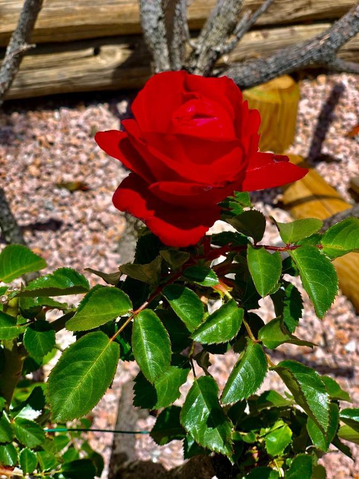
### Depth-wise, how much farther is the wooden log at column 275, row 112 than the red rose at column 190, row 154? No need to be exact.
Close to 847 millimeters.

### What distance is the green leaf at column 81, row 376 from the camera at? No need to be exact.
Looks like 356 millimeters.

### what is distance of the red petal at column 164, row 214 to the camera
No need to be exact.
About 346 millimeters.

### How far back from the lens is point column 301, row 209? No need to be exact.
About 1136 millimeters.

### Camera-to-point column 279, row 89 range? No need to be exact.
Approximately 1198 millimeters.

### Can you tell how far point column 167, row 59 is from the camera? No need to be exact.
Roughly 1024 millimeters.

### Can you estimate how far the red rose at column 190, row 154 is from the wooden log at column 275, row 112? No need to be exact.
Around 881 millimeters, point to point.

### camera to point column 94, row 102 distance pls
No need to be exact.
About 1268 millimeters from the camera.

